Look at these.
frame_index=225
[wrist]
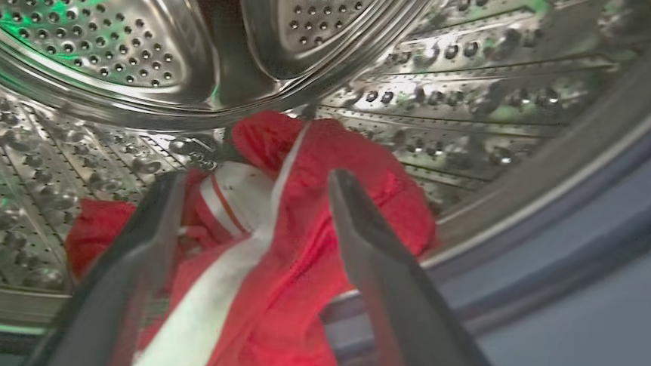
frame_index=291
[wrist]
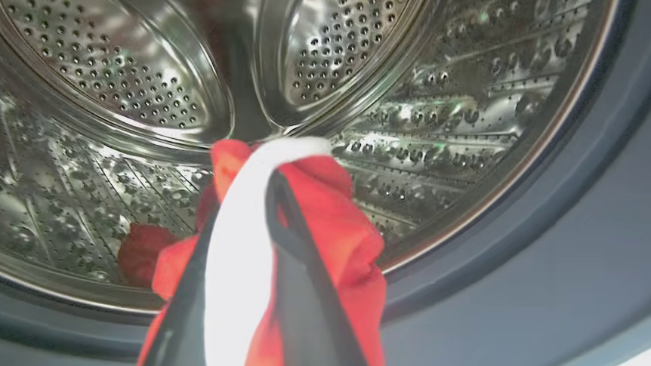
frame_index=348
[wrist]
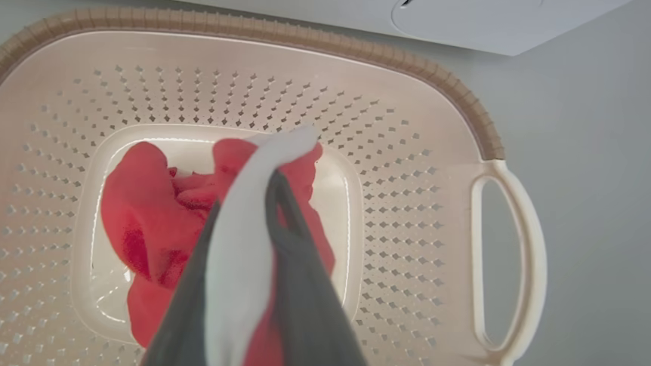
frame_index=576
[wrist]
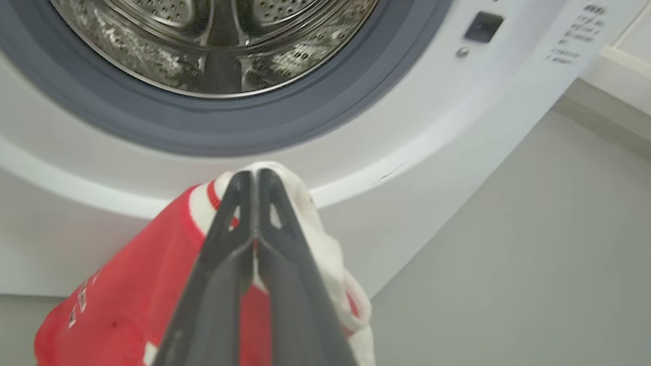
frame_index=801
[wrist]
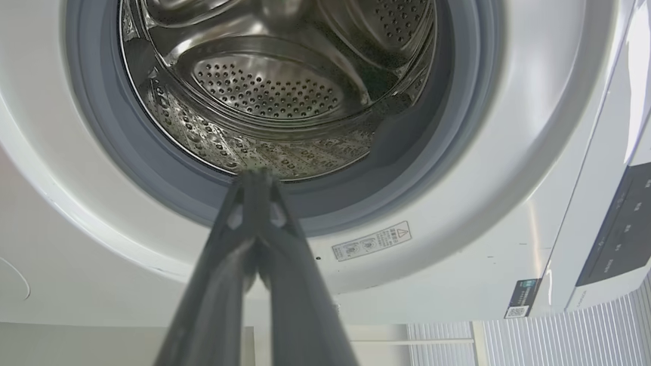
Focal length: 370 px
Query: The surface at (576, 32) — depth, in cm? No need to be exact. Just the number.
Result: 28
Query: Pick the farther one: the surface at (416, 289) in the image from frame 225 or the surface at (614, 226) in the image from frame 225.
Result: surface at (614, 226) in the image from frame 225
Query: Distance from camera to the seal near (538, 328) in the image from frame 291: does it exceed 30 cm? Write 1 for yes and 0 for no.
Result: 0
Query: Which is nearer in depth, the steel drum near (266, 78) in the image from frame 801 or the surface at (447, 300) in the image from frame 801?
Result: surface at (447, 300) in the image from frame 801
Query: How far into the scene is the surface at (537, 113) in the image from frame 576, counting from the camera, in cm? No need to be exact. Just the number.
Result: 36
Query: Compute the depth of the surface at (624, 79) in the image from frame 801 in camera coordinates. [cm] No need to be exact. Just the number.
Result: 30
